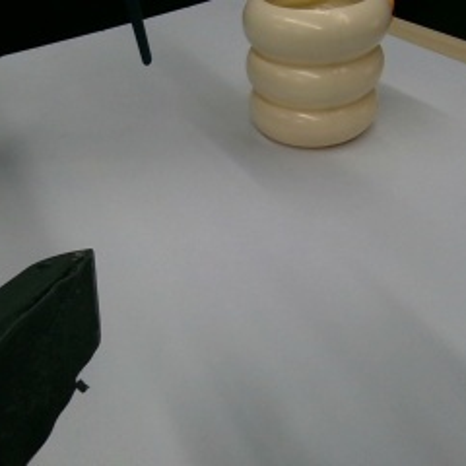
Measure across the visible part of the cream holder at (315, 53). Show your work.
Actual size ≈ 9.2 cm
Edges: (249, 73), (379, 73)
Size in pixels = 379 - 249 = 130 px
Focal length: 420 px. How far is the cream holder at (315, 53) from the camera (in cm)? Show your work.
Depth = focal length · actual size / size in pixels = 420 · 9.2 / 130 = 29.7 cm
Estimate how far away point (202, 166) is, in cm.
32.0
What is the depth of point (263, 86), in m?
0.303
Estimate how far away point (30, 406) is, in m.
0.062
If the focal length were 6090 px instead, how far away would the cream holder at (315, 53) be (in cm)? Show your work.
Depth = focal length · actual size / size in pixels = 6090 · 9.2 / 130 = 431.0 cm
